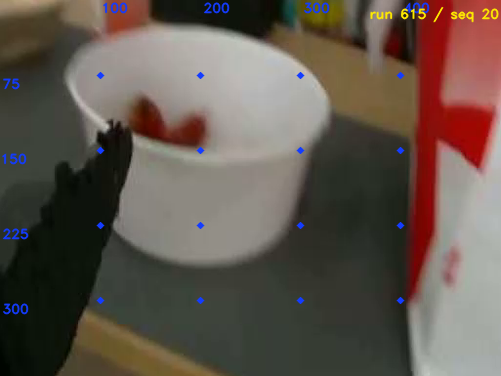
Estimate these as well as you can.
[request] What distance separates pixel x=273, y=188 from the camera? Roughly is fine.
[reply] 386 millimeters
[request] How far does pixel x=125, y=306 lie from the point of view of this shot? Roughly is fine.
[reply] 377 millimeters
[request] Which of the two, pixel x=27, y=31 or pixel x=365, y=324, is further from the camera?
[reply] pixel x=27, y=31
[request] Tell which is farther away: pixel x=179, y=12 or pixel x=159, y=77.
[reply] pixel x=179, y=12
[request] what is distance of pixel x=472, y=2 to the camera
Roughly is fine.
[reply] 265 millimeters
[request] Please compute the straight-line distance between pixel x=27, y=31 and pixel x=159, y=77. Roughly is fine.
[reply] 225 millimeters
